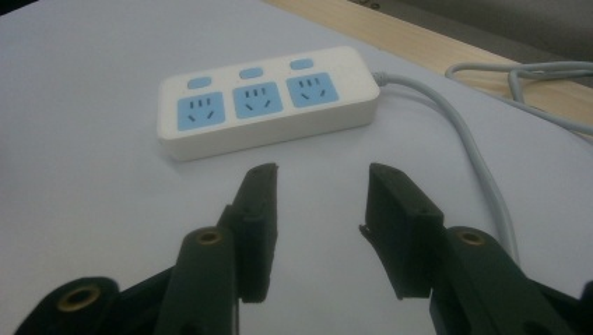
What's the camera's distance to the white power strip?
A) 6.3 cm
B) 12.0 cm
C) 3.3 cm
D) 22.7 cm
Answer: D
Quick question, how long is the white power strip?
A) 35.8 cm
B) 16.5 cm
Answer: B
